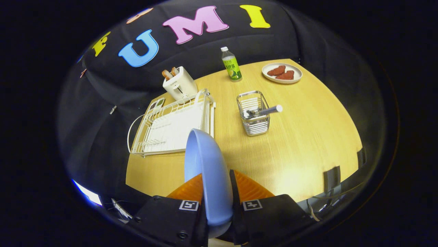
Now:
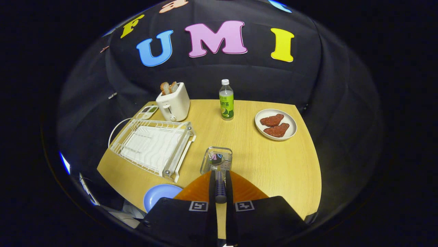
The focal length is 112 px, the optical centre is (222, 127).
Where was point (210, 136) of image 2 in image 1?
[229, 98]
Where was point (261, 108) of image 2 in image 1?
[263, 65]
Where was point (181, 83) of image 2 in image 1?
[180, 67]
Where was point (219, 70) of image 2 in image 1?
[210, 47]
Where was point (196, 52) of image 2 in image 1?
[182, 38]
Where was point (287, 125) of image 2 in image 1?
[292, 71]
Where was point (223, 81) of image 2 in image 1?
[222, 48]
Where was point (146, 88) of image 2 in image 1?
[144, 89]
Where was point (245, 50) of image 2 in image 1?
[226, 26]
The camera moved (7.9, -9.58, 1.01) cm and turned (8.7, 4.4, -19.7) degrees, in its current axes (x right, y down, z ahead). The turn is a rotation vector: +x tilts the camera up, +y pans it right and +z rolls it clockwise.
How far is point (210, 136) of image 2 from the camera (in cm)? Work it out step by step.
Same point in image 1: (229, 98)
Lens distortion: too large to triangulate
Estimated depth ≈ 44.4 cm
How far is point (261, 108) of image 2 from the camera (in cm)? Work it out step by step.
Same point in image 1: (263, 65)
Lens distortion: too large to triangulate
Estimated depth ≈ 55.5 cm
